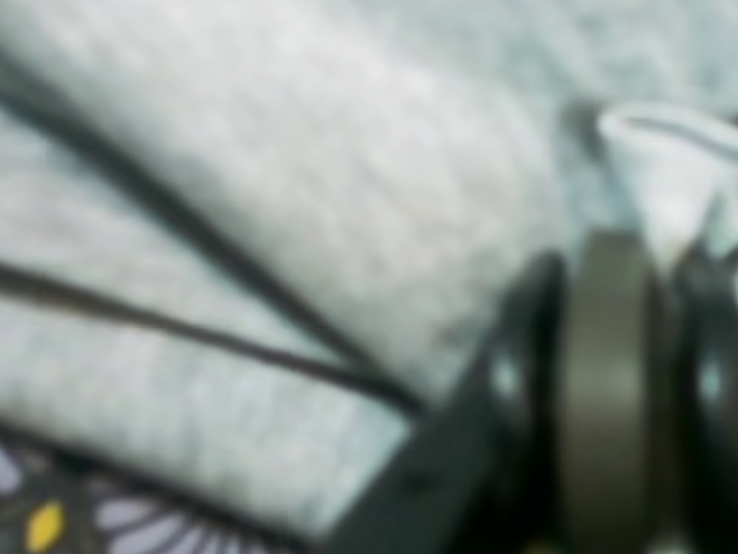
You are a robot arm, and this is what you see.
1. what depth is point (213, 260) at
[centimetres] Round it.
Roughly 14 cm.
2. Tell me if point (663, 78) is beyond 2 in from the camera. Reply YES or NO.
YES.
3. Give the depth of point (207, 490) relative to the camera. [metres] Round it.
Roughly 0.13 m.
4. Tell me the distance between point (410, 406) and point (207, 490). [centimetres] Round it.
Roughly 3 cm.
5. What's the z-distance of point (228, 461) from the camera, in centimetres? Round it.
Roughly 13 cm.
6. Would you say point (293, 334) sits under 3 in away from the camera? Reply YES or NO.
NO.
